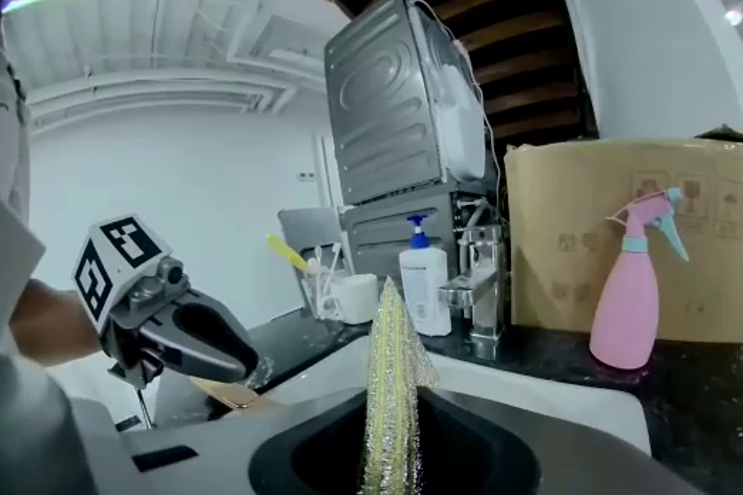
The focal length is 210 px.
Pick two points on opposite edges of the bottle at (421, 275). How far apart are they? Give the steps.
True size ≈ 7.7 cm
Endpoints: (402, 277), (447, 273)
Size in the image = √((447 - 402)² + (277 - 273)²) = 45 px
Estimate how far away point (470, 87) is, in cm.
68.7
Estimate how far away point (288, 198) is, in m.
2.00
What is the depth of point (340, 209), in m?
2.37
